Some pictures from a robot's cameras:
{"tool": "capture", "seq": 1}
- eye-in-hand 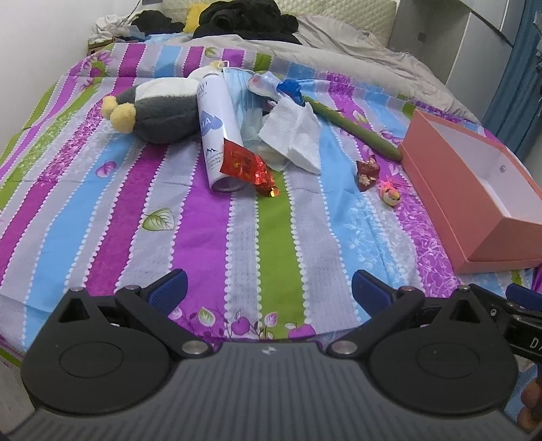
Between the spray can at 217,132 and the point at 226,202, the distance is 105 millimetres.
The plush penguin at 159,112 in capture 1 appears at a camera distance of 357 millimetres.
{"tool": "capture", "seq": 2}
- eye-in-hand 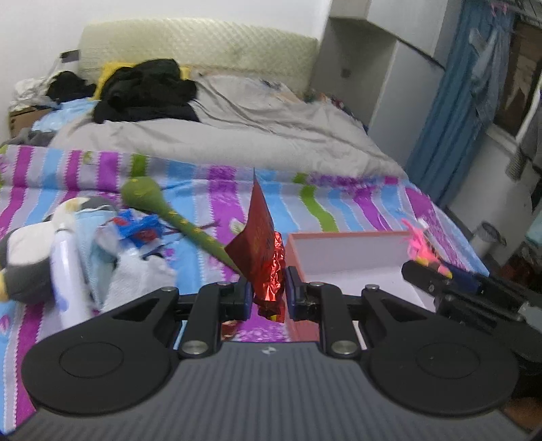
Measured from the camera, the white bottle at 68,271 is 307 millimetres away.
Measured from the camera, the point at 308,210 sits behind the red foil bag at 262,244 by 576 millimetres.
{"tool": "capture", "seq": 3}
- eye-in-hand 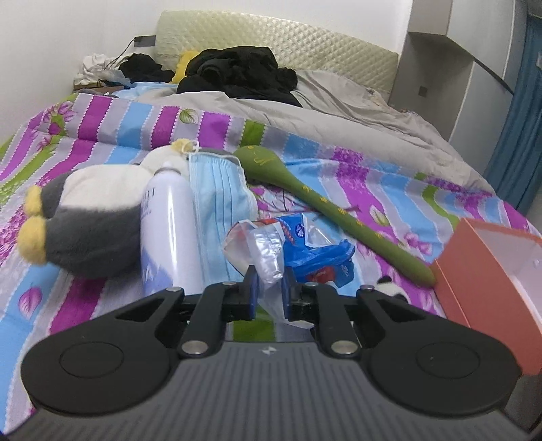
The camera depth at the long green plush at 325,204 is 439 millimetres.
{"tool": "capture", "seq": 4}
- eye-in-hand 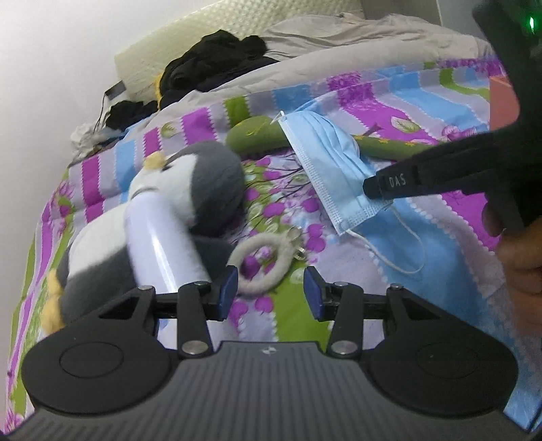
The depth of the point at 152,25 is 1343 millimetres.
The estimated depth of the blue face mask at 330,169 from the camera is 231 millimetres.
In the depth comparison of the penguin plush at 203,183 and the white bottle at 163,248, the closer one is the white bottle.
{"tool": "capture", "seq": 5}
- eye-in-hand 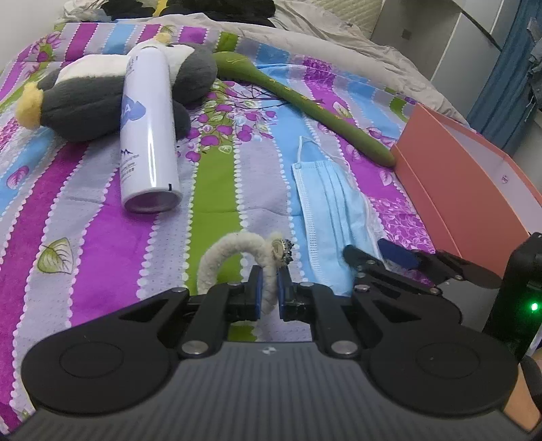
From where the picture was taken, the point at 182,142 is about 326 millimetres away.
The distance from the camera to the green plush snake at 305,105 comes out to 439 millimetres.
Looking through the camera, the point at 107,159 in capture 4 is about 548 millimetres away.
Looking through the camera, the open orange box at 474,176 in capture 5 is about 226 millimetres away.
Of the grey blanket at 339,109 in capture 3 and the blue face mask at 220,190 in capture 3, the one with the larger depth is the grey blanket.
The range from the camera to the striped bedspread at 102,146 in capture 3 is 511 millimetres.
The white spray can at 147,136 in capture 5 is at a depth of 215 millimetres.
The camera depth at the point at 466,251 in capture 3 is 283 millimetres.
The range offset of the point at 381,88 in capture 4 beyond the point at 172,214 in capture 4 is 217 millimetres.
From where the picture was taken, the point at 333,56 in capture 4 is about 505 millimetres away.
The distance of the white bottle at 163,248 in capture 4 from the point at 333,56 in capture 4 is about 560 millimetres.
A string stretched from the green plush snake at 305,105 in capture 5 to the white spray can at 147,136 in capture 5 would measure 315 millimetres.
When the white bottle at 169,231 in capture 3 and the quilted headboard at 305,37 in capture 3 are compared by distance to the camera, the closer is the white bottle.
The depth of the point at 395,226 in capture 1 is 356 millimetres.
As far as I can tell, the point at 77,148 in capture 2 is 579 millimetres from the camera.
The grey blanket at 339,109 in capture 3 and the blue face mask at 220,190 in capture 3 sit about 802 millimetres from each other.
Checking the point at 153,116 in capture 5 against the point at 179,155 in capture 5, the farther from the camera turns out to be the point at 179,155 in capture 5.
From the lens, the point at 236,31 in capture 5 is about 533 millimetres away.
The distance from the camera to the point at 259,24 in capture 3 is 1464 millimetres.
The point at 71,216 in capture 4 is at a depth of 552 millimetres.
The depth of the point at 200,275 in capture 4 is 197 millimetres.
